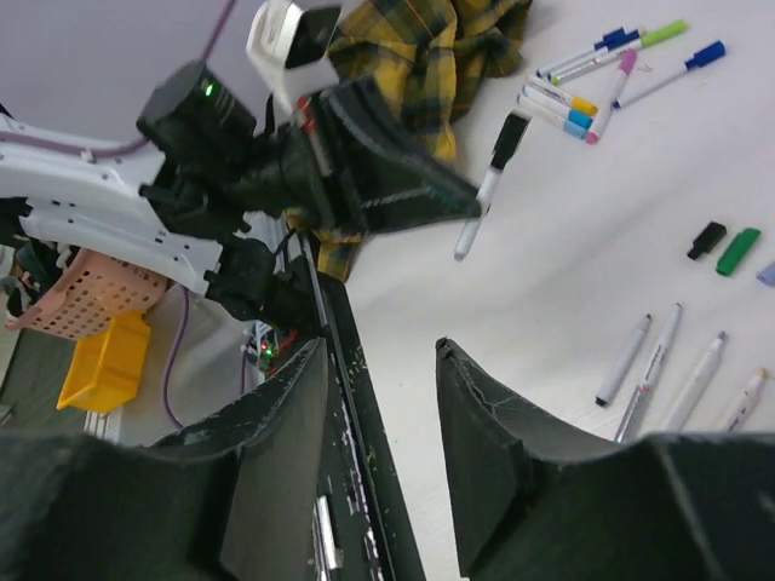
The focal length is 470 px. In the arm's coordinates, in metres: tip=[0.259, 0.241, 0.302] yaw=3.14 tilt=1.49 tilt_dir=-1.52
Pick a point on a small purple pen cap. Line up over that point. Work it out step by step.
Small purple pen cap: pixel (765, 277)
Spot straight below the gripper: (606, 492)
Gap right in the picture ~ 0.150 m
Gap up in the picture ~ 0.131 m
Picture right, in the arm's axes = (cos(yaw), sin(yaw)) = (cos(3.14), sin(3.14)) = (-1.000, 0.002)
Picture up, in the arm's axes = (-sin(yaw), cos(yaw)) = (-0.002, -1.000)
Move = gap right * picture right + gap up * picture up = 0.150 * (-1.000, 0.002) + 0.131 * (-0.002, -1.000) = (-0.150, -0.131) m
Target = tip + move = (0.259, 0.241) + (-0.150, -0.131) = (0.109, 0.110) m
Length of the move = sqrt((-0.150)**2 + (-0.131)**2) = 0.199 m
Lined up before moving (within 0.02 m)? 0.199 >= 0.02, so no
